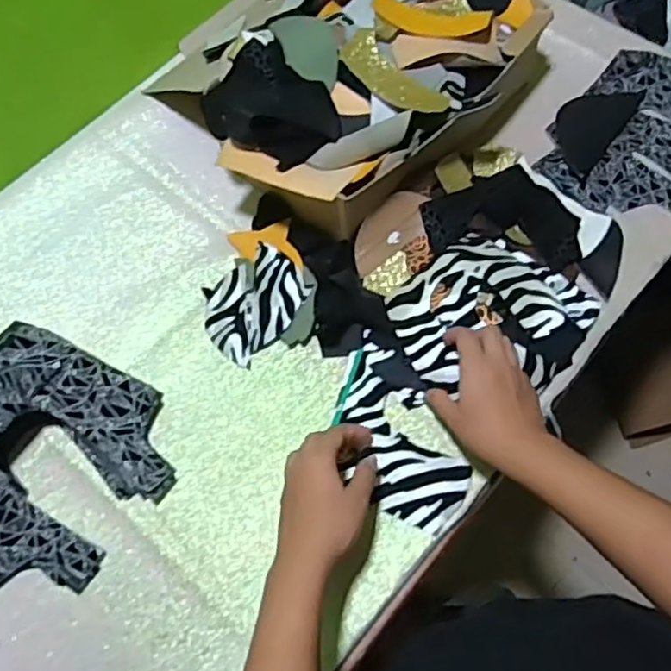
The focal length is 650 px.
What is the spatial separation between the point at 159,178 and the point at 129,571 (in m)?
0.411

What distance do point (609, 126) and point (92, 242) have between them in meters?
0.586

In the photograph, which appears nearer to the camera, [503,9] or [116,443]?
[116,443]

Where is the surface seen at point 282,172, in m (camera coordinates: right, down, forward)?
(-0.048, -0.148, 0.578)

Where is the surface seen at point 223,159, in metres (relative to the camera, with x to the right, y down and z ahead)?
(-0.104, -0.165, 0.593)

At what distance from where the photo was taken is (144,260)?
690 mm

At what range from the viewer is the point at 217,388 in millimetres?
631

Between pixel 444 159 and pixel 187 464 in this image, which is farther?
pixel 444 159

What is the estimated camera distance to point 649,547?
0.404m

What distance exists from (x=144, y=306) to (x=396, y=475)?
303 millimetres

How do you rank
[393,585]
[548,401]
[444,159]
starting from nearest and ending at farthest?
[393,585], [548,401], [444,159]

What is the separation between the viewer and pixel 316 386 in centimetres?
62.6

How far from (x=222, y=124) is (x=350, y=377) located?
0.872 ft

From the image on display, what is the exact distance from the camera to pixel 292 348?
635 millimetres

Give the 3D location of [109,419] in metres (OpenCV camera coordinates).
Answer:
(-0.201, 0.072, 0.589)

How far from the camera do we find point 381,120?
60.3 cm

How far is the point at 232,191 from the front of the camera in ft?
2.328

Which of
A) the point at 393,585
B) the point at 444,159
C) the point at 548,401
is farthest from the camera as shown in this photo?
the point at 444,159

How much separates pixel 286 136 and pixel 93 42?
0.310 m

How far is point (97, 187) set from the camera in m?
0.731

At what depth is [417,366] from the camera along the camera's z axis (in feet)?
2.000

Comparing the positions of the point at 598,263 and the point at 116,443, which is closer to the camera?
the point at 116,443

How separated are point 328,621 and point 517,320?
0.301m
